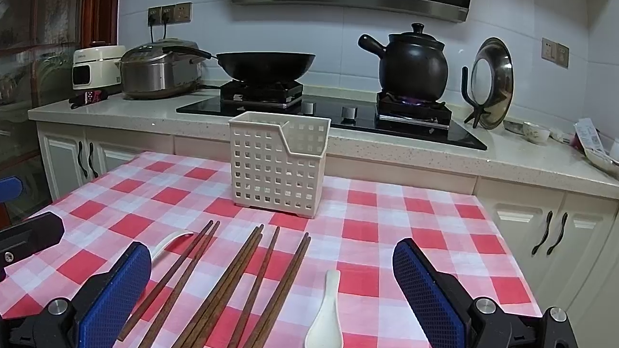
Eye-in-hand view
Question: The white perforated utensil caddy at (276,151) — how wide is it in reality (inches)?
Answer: 5.8 in

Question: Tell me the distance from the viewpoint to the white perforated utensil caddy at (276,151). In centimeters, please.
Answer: 44.2 cm

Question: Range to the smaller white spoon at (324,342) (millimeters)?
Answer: 235 mm

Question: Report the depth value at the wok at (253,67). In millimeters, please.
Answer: 806 mm

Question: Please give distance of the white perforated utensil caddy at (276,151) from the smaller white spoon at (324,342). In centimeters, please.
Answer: 27.9 cm

